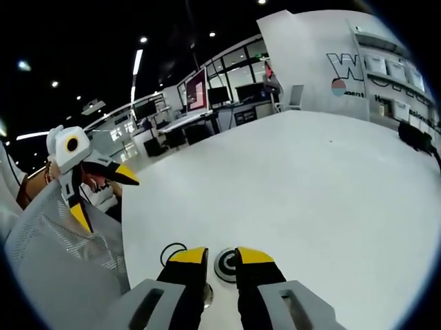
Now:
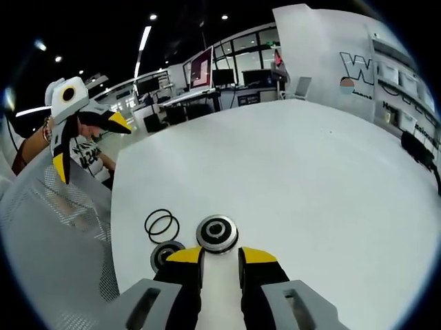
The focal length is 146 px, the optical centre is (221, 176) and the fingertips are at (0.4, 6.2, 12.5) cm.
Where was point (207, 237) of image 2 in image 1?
[223, 268]
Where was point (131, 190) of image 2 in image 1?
[141, 223]
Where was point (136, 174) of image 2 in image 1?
[144, 206]
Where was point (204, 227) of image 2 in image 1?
[221, 259]
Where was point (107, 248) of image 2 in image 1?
[122, 279]
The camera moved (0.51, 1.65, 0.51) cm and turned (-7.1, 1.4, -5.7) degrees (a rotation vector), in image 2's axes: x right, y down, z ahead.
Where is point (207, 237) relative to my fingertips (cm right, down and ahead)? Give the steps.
Match in image 1: (223, 268)
Lens distortion: too large to triangulate
Depth ≈ 13.4 cm
Right of the camera ≈ -1.4 cm
Down from the camera ≈ 6.0 cm
From the fingertips = (right, down, depth) - fingertips = (-1.4, 6.0, 13.4) - (0.4, 6.2, 12.5) = (-1.8, -0.2, 0.9) cm
Between the fingers? maybe
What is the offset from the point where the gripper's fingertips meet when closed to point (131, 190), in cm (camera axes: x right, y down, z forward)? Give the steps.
Match in image 1: (141, 223)
Lens distortion: too large to triangulate
Depth ≈ 24.3 cm
Right of the camera ≈ -17.5 cm
Down from the camera ≈ 2.8 cm
From the fingertips = (right, down, depth) - fingertips = (-17.5, 2.8, 24.3) - (0.4, 6.2, 12.5) = (-17.9, -3.4, 11.8) cm
Between the fingers? no
